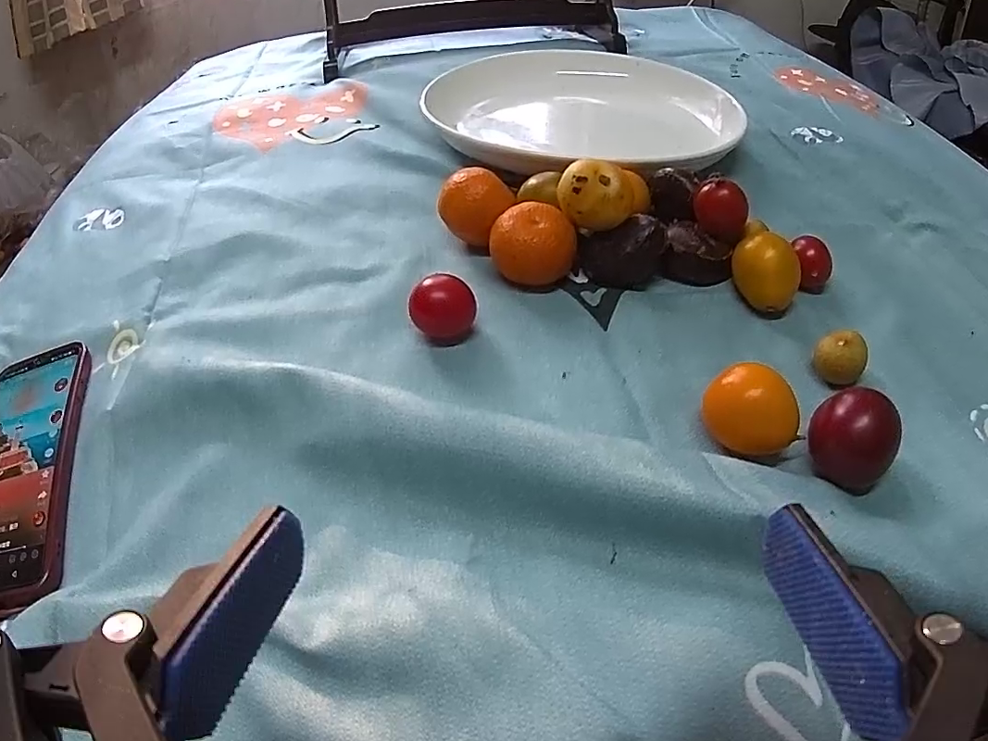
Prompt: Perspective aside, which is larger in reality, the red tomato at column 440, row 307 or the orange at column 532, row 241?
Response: the orange

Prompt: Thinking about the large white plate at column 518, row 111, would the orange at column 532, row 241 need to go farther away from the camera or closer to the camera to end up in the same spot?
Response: farther

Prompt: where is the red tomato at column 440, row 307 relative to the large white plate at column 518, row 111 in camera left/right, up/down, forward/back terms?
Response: left by 1.2in; down by 7.2in; back by 8.0in

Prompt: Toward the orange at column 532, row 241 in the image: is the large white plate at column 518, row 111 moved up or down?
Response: down

